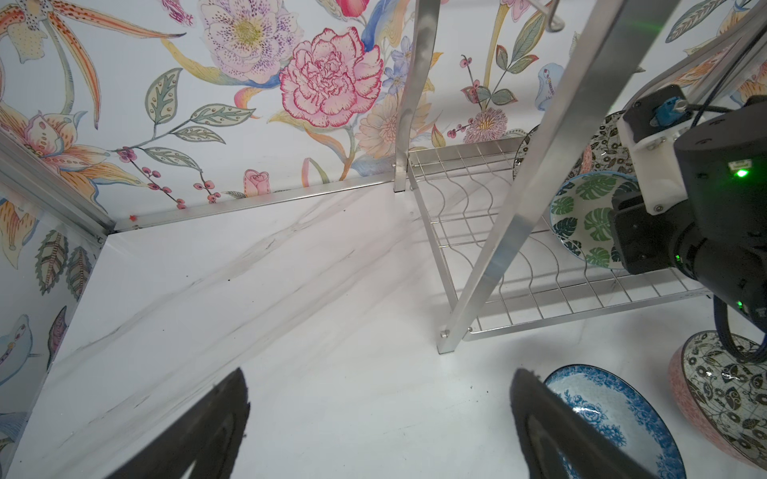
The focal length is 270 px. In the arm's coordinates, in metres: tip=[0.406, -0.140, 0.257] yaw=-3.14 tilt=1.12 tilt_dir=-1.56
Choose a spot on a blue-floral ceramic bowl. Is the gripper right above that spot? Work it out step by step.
Blue-floral ceramic bowl: at (600, 396)
Spot straight below the gripper: (382, 432)
Error right in the image ≈ 0.228 m
Error up in the image ≈ 0.025 m
Image right, in the arm's axes = (cos(yaw), sin(yaw)) = (cos(-3.14), sin(-3.14)) = (-1.000, -0.002)
Image up, in the arm's axes = (-sin(yaw), cos(yaw)) = (0.002, -1.000)
Move = error right · image right + error up · image up = 0.228 · (-1.000, -0.002) + 0.025 · (0.002, -1.000) = (-0.228, -0.025) m
Target = tip + move = (0.406, -0.140) + (-0.228, -0.025) = (0.178, -0.165) m
Distance to move = √((-0.228)² + (-0.025)²) = 0.229 m
Lined up (within 0.02 m)? 0.229 ≥ 0.02, so no
